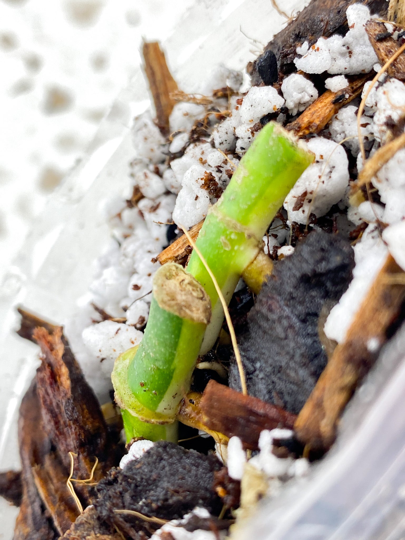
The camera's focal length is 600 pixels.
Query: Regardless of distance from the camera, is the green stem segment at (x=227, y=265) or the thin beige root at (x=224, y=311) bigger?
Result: the green stem segment
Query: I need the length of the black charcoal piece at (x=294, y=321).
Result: 2.4 centimeters
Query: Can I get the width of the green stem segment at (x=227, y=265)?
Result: 1.0 centimeters
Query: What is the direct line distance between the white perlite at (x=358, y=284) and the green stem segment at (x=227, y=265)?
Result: 1.9 centimeters
